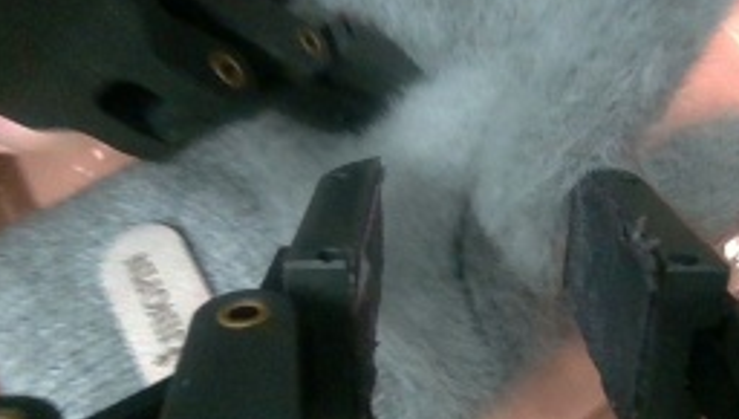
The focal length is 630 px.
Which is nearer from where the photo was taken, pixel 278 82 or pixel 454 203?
pixel 278 82

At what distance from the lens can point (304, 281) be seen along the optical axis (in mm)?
73

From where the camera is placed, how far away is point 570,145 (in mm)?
101

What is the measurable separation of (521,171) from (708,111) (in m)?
0.09

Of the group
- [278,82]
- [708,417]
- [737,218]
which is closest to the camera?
[708,417]

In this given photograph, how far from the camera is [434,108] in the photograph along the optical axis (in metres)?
0.12

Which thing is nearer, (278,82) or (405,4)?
(278,82)

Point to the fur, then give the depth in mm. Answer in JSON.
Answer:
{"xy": [526, 13], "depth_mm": 107}

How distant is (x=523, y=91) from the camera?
10.7 cm

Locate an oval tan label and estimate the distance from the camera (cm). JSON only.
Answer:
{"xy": [160, 290], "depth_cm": 14.5}

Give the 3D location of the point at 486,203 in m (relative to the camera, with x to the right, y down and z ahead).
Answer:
(0.021, -0.001, 0.110)

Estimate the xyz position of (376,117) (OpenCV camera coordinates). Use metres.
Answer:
(0.002, -0.018, 0.121)

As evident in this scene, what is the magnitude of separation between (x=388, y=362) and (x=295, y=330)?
45mm

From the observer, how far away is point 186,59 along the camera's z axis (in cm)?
9.3

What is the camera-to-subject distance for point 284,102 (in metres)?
0.10

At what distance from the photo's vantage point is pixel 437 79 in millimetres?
125

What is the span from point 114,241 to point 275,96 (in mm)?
73

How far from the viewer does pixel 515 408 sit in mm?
160
